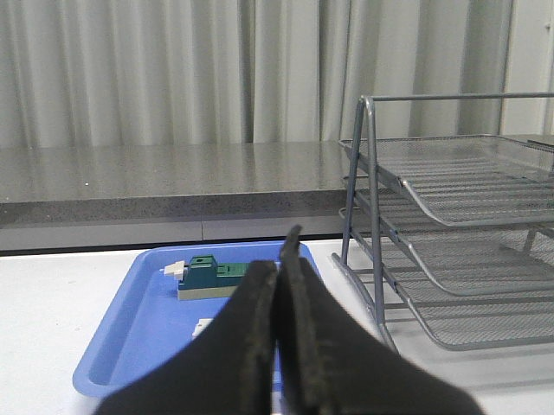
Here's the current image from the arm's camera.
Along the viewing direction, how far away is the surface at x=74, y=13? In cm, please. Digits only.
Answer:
109.9
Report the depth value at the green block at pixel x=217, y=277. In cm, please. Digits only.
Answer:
54.7
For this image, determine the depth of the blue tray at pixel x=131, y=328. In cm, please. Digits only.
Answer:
48.1
